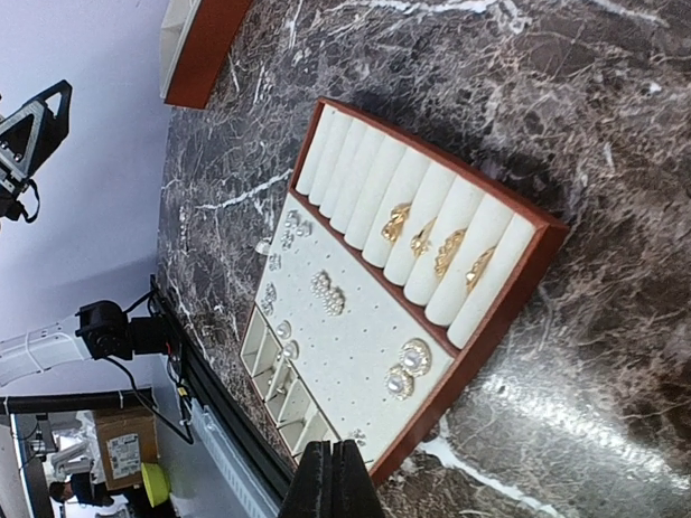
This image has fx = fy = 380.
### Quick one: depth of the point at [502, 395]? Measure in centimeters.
14.5 centimeters.

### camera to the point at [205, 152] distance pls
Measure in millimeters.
454 millimeters.

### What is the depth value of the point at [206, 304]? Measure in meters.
0.435 meters.

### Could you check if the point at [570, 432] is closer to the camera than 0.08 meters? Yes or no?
No.

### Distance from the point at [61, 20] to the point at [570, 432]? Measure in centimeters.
91.2 centimeters.

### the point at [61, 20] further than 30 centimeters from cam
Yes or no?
Yes.

